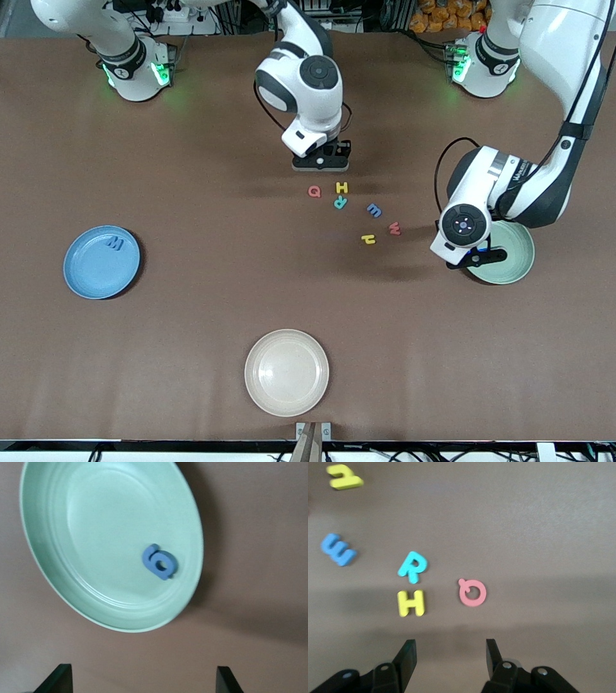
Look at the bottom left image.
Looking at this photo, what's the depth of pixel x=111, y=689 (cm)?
36.7 centimeters.
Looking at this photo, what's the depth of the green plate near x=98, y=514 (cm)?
24.5 centimeters.
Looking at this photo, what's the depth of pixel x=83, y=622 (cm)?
33.1 centimeters.
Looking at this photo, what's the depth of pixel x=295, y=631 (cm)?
20.5 centimeters.
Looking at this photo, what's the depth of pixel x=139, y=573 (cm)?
25.0 centimeters.
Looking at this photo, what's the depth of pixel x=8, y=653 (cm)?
47.4 centimeters.
